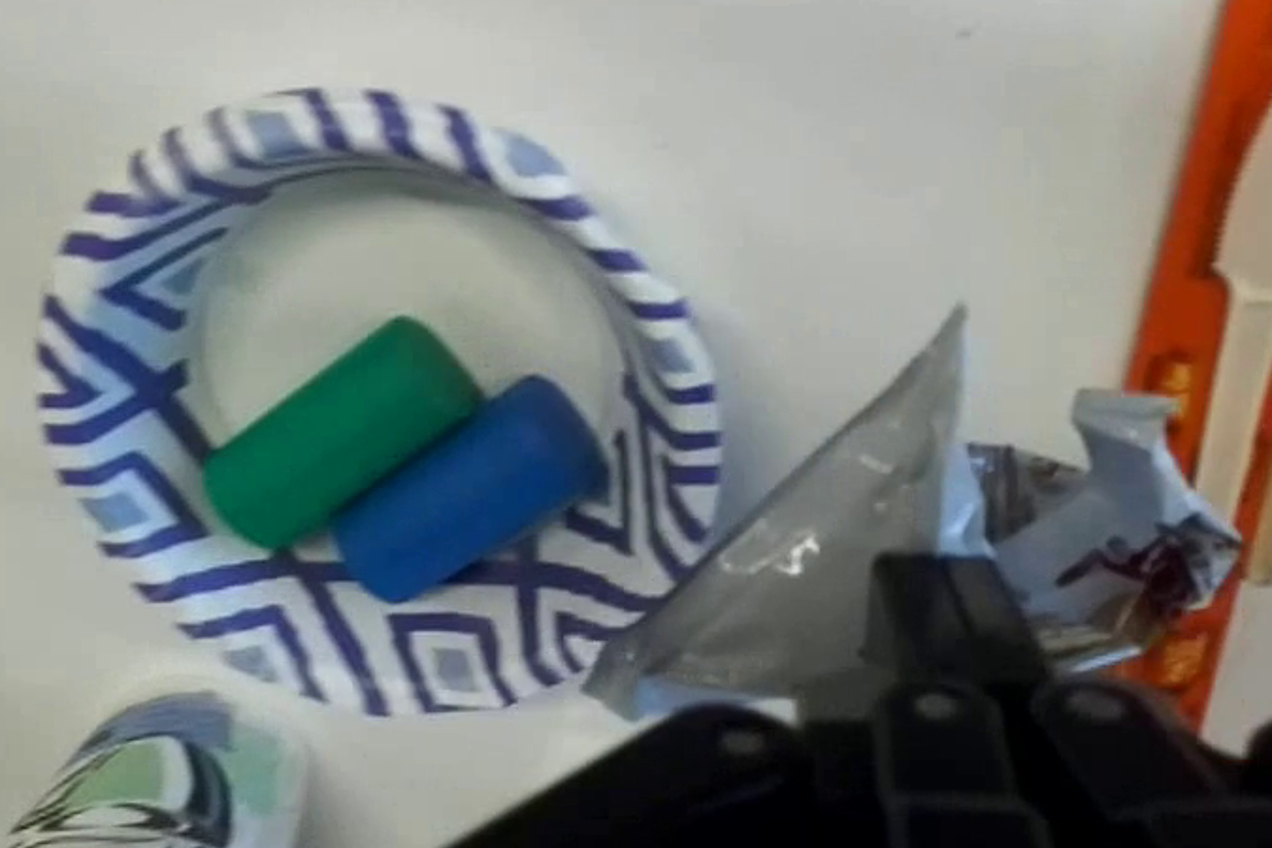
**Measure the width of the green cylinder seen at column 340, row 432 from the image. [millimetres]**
Close to 28 millimetres.

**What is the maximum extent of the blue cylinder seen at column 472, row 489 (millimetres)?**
Probably 67 millimetres.

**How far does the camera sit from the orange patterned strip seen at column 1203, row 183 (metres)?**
Somewhere near 0.296 metres.

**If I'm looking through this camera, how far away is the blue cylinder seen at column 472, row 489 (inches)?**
Looks like 12.5 inches.

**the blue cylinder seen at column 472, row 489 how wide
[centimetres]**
I'd say 2.9 centimetres.

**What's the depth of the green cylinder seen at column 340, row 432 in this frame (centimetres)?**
I'd estimate 31.1 centimetres.

